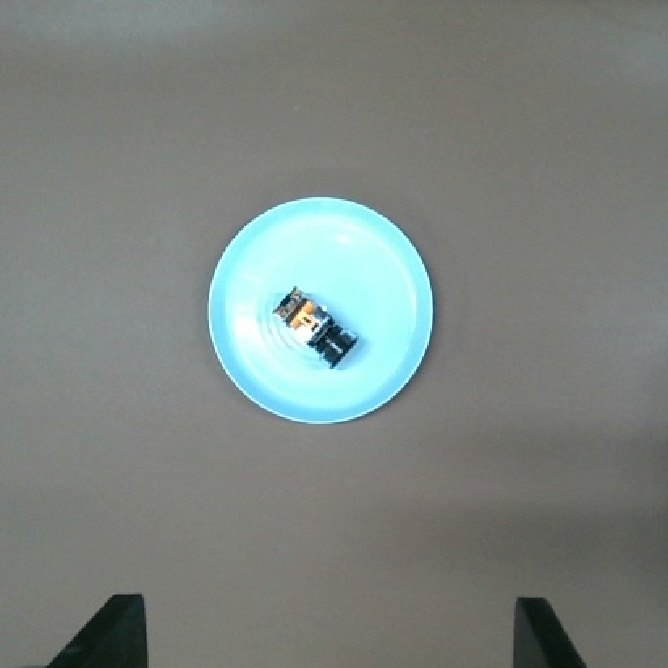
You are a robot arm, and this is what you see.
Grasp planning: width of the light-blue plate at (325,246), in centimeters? About 18.6 centimeters.
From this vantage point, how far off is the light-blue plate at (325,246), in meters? About 0.531 meters.
